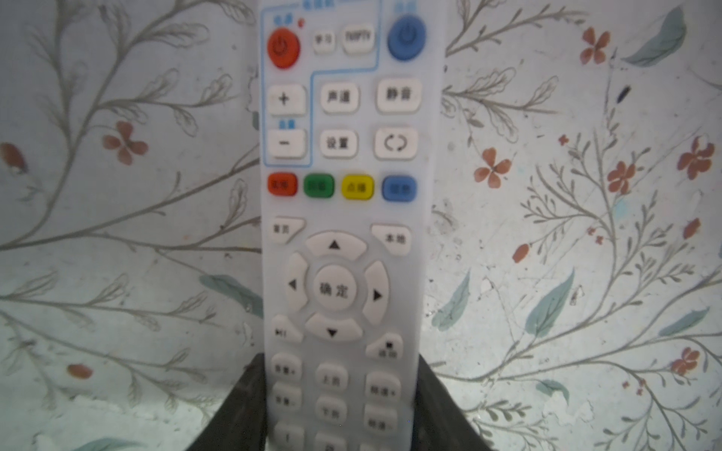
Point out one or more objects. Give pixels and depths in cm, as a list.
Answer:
- remote control [339, 218]: 7.0 cm

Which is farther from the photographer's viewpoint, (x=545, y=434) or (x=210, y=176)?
(x=545, y=434)

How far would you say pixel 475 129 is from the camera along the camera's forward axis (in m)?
0.093

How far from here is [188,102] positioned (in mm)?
81

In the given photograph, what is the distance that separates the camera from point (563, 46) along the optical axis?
9.1 centimetres

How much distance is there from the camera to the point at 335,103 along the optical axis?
6.6 cm

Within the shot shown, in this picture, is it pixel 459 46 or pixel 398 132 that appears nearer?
pixel 398 132

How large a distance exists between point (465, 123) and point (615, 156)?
66 millimetres

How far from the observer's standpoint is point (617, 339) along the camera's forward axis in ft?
0.385

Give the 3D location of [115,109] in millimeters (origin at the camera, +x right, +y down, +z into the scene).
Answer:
(-70, -34, 79)

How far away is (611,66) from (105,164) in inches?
7.16

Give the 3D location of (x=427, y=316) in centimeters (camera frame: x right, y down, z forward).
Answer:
(3.7, 3.6, 10.5)

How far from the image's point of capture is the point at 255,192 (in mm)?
88

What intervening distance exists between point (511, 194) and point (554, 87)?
0.039m

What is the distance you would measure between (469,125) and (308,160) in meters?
0.064

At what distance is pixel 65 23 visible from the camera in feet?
0.243

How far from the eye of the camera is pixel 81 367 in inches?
3.65

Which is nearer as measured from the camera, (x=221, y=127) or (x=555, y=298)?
(x=221, y=127)
